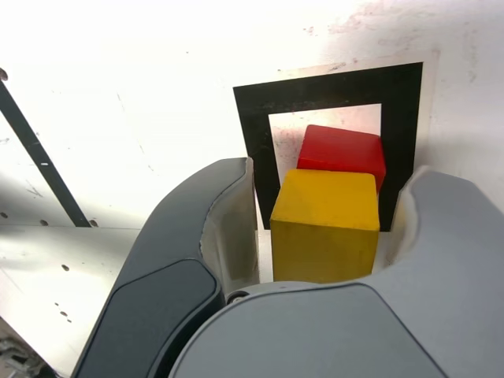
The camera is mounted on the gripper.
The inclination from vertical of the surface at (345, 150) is 2 degrees.
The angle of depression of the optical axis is 53 degrees.
